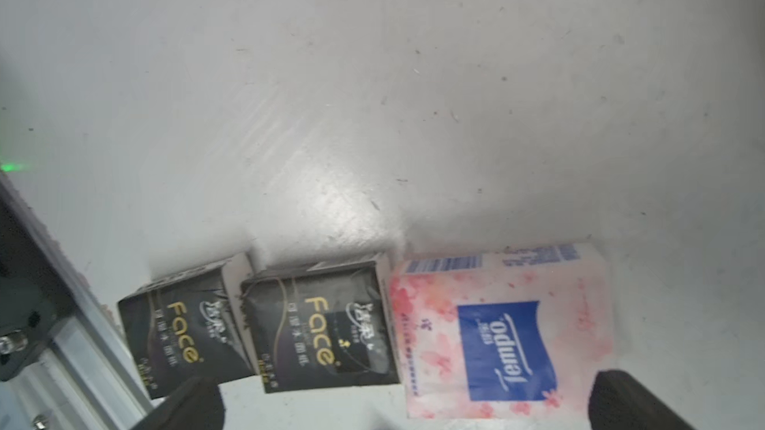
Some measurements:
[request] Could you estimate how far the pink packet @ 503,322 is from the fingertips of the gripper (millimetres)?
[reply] around 52 millimetres
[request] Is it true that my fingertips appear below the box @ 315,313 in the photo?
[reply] yes
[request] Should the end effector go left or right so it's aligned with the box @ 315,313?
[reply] left
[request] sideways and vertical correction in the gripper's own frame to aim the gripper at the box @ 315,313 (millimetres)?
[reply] 27 millimetres to the left, then 28 millimetres down
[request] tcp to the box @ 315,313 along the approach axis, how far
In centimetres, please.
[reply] around 4.8 centimetres
